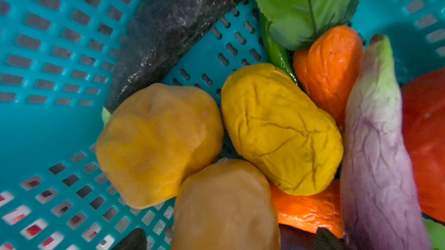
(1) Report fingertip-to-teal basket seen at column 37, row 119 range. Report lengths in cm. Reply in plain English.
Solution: The Euclidean distance from the gripper fingertips to the teal basket seen at column 37, row 119 is 13.0 centimeters.
